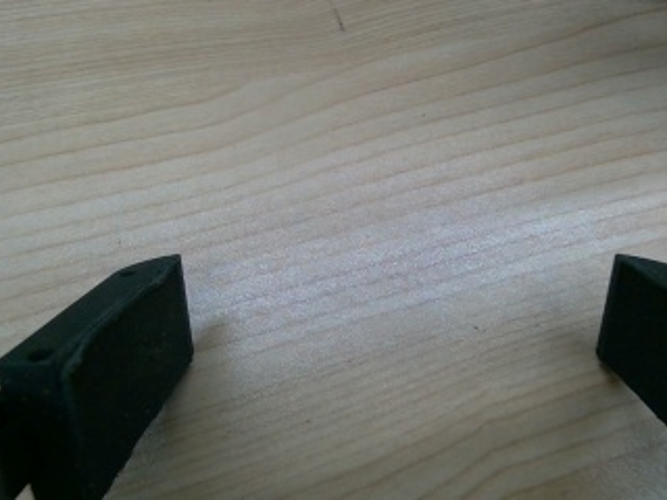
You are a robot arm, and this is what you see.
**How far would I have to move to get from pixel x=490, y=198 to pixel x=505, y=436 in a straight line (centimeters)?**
Approximately 7 cm.

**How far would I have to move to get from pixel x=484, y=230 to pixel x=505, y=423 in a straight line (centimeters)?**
Approximately 6 cm.

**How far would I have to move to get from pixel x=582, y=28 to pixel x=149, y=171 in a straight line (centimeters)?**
Approximately 17 cm.

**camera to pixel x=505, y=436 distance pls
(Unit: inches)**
Somewhere near 4 in.

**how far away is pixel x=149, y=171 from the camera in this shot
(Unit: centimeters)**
Roughly 15 cm.

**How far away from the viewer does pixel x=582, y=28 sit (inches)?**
Looks like 7 in.

